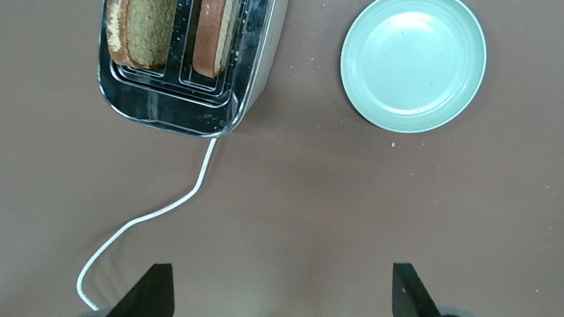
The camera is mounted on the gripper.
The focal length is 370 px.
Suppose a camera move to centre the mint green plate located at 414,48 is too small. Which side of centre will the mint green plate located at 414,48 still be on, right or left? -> right
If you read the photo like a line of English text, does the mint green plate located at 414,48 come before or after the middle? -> after
